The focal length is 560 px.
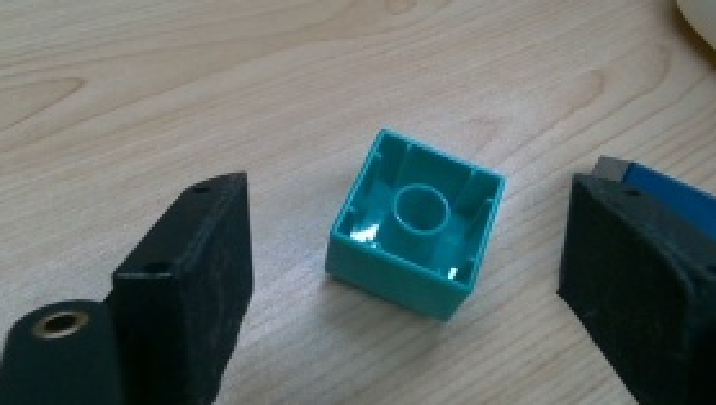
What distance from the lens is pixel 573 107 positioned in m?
0.178

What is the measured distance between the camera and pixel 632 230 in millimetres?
80

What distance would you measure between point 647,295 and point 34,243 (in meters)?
0.128

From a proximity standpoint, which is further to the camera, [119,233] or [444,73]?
[444,73]

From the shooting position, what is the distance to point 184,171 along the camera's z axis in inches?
5.76

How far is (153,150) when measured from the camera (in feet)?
0.486

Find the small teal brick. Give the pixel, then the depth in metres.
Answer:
(418, 223), 0.131 metres

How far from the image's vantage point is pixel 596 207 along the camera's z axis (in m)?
0.089

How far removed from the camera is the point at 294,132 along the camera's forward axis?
0.518 feet

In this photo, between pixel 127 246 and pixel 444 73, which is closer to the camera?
pixel 127 246

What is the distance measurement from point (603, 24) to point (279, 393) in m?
0.170

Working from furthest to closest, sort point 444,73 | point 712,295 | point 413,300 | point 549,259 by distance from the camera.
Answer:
point 444,73 → point 549,259 → point 413,300 → point 712,295

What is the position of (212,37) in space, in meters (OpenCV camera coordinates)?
(-0.045, -0.051, 0.172)

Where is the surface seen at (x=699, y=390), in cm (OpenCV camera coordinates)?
(4.2, 2.3, 7.0)

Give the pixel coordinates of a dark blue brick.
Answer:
(694, 212)

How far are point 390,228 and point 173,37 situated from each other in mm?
96

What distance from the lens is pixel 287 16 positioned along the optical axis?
0.181 meters

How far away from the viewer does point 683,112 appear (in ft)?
0.602

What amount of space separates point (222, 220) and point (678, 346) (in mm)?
64
